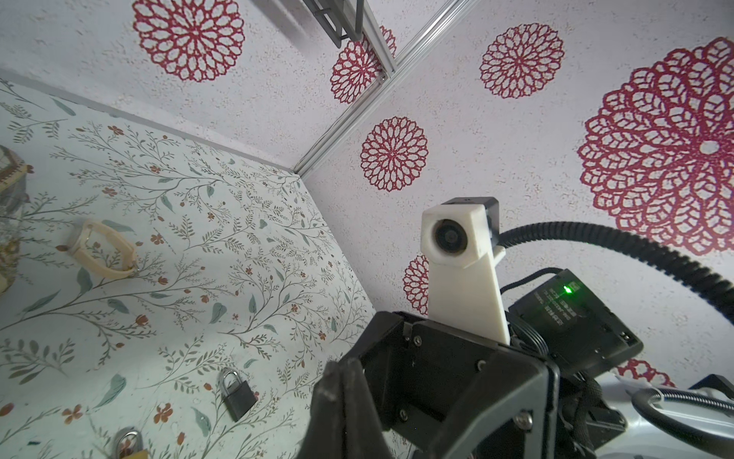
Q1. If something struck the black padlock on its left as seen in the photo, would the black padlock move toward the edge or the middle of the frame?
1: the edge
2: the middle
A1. 2

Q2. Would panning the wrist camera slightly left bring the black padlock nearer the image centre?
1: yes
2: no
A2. 1

